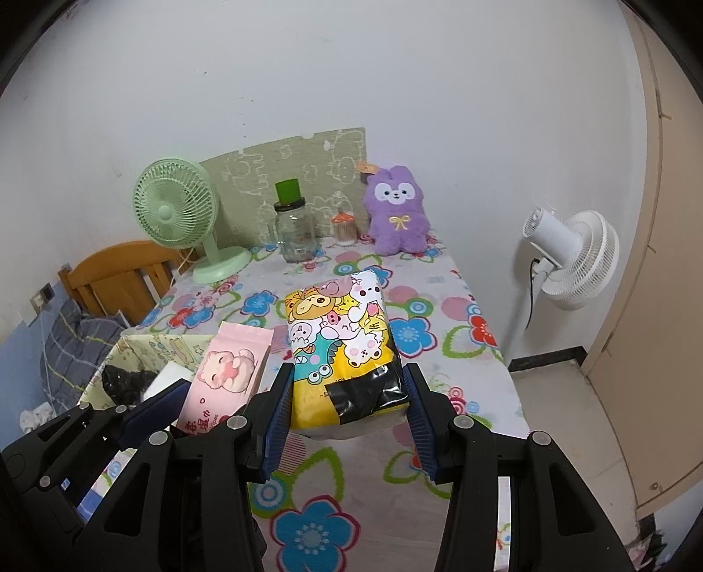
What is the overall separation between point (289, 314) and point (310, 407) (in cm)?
4.8

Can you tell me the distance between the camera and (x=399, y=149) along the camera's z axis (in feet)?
1.915

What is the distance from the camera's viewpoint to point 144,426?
9.2cm

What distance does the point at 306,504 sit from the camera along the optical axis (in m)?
0.208

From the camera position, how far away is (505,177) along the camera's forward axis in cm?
59.5

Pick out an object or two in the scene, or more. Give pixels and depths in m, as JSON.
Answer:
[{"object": "tissue pack", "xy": [343, 348], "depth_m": 0.114}]

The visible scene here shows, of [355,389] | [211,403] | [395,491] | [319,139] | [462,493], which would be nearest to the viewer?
[462,493]

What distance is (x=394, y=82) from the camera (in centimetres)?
48.1

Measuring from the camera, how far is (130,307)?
2.805 feet

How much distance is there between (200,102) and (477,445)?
83.1cm

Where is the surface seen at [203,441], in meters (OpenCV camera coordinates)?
(-0.047, 0.045, 0.070)

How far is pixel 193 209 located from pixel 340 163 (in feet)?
1.195

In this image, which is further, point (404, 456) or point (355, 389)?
point (404, 456)

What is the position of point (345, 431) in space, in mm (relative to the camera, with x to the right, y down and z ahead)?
(-2, 54, 105)

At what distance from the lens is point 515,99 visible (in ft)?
1.506

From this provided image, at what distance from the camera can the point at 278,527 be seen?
0.186 metres

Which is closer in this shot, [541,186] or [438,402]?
[438,402]

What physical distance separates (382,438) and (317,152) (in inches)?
24.62
